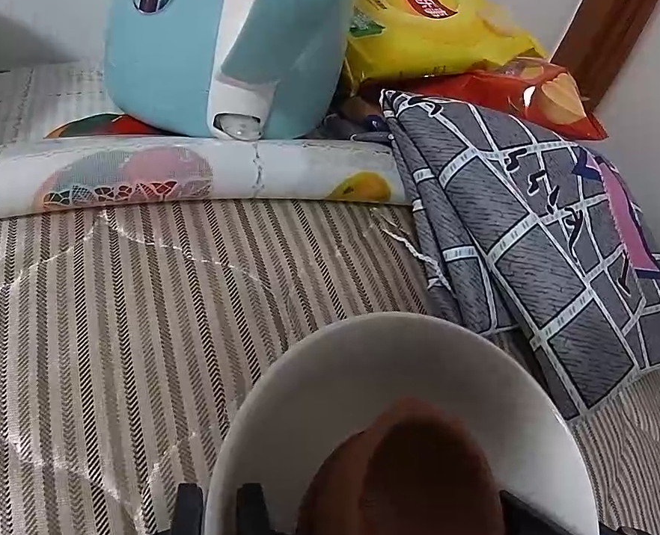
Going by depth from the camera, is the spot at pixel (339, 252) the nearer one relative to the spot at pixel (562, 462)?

No.

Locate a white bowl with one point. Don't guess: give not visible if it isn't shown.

(375, 377)

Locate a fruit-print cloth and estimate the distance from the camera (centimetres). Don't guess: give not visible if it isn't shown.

(150, 175), 19.2 cm

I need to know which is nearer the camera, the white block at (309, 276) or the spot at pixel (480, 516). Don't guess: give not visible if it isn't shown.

not visible

